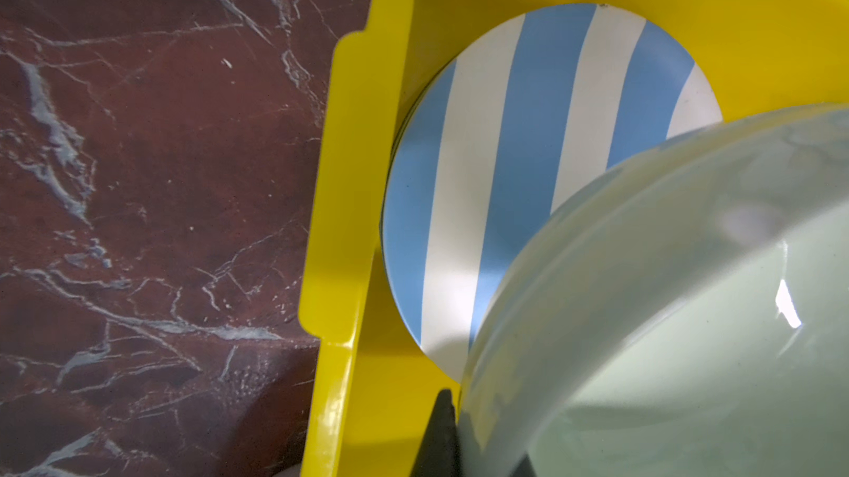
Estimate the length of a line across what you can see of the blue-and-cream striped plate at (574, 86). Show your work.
Real size ≈ 17.8 cm
Edge pixels: (390, 286), (653, 24)
Apparent size = √((653 − 390)² + (286 − 24)²) = 371 px
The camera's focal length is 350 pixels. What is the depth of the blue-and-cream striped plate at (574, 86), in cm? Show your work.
Distance = focal length × real size ÷ apparent size = 350 × 17.8 ÷ 371 = 16.8 cm
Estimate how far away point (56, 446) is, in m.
0.186
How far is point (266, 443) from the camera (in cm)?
21.8
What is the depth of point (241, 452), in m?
0.214
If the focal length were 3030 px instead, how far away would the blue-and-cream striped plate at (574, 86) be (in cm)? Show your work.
Distance = focal length × real size ÷ apparent size = 3030 × 17.8 ÷ 371 = 145.4 cm
